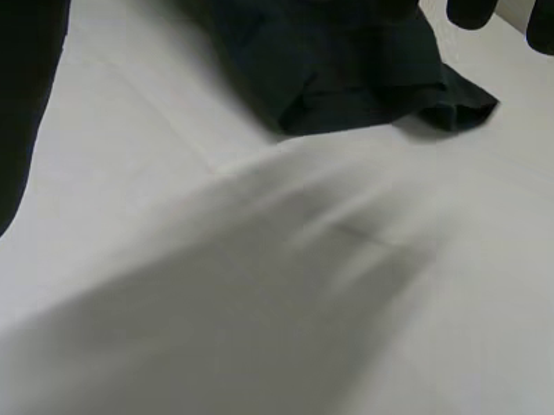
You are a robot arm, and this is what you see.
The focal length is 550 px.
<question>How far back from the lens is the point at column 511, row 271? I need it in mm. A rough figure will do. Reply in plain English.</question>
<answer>270 millimetres.</answer>
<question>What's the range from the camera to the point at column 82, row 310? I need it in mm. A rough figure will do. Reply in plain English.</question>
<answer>Close to 173 millimetres.</answer>
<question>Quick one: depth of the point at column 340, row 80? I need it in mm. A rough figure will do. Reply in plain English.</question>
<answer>Around 315 millimetres.</answer>
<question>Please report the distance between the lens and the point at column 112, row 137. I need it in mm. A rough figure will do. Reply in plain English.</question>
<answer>231 millimetres from the camera.</answer>
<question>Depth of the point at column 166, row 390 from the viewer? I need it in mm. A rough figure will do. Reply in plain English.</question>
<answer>166 millimetres, roughly.</answer>
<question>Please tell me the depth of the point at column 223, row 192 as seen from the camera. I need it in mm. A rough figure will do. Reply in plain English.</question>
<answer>The point at column 223, row 192 sits about 232 millimetres away.</answer>
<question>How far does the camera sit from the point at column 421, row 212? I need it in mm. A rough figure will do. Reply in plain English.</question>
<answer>274 millimetres.</answer>
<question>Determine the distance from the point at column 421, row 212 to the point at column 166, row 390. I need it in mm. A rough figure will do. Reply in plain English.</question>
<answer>~161 millimetres</answer>
